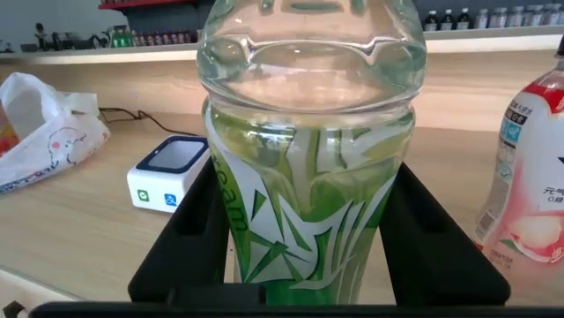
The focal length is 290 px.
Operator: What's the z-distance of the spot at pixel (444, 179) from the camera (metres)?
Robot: Along the camera's viewing axis, the spot at pixel (444, 179) is 0.430 meters out.
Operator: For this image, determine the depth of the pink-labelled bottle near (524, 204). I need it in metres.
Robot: In this image, the depth of the pink-labelled bottle near (524, 204) is roughly 0.225 meters.
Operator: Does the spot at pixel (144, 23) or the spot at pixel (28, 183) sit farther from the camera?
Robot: When the spot at pixel (144, 23) and the spot at pixel (28, 183) are compared by camera distance, the farther is the spot at pixel (144, 23).
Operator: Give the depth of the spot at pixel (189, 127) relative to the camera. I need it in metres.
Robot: Relative to the camera, the spot at pixel (189, 127) sits at a depth of 0.693 meters.
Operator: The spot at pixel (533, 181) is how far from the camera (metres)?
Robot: The depth at the spot at pixel (533, 181) is 0.213 meters.
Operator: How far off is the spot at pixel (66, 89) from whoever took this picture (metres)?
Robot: The spot at pixel (66, 89) appears at a camera distance of 0.920 meters.
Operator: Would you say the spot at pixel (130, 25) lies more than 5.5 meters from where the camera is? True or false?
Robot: false
